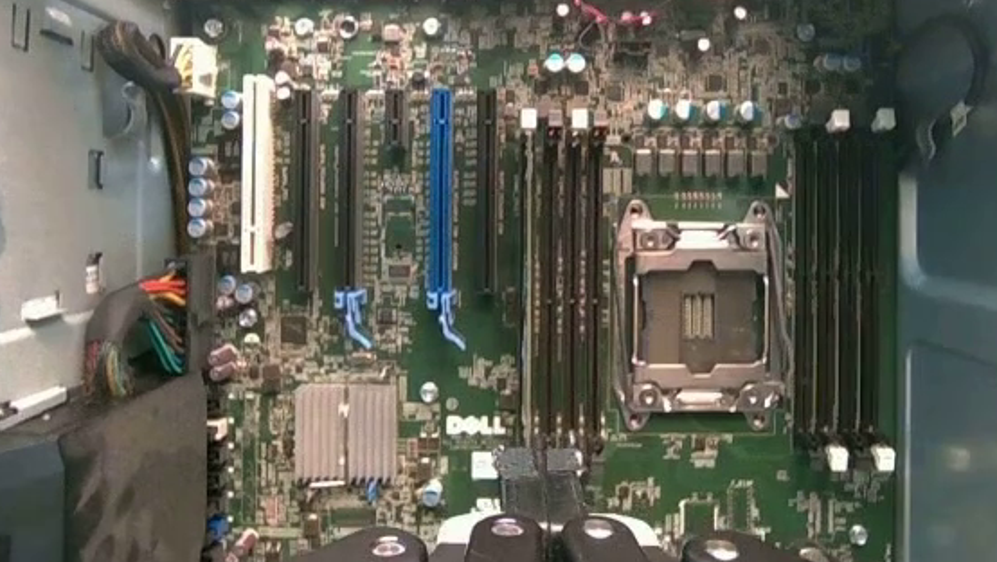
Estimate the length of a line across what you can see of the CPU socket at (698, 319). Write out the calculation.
Actual size ≈ 8.5 cm
Opposite edges: (698, 222), (698, 411)
Size in pixels = 411 - 222 = 189 px
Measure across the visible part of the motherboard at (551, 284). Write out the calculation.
Actual size ≈ 30.6 cm
Opposite edges: (219, 290), (892, 278)
Size in pixels = sqrt((892 - 219)^2 + (290 - 278)^2) = 673 px
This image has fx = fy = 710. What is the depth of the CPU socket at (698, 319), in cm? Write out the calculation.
Depth = focal length * actual size / size in pixels = 710 * 8.5 / 189 = 31.9 cm
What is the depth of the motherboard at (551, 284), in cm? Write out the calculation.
Depth = focal length * actual size / size in pixels = 710 * 30.6 / 673 = 32.3 cm
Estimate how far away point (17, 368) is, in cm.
22.1
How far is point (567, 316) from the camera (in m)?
0.320
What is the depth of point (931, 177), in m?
0.305
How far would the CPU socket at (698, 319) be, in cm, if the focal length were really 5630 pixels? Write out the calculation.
Depth = focal length * actual size / size in pixels = 5630 * 8.5 / 189 = 253.2 cm
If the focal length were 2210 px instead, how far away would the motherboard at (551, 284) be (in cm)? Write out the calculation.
Depth = focal length * actual size / size in pixels = 2210 * 30.6 / 673 = 100.5 cm
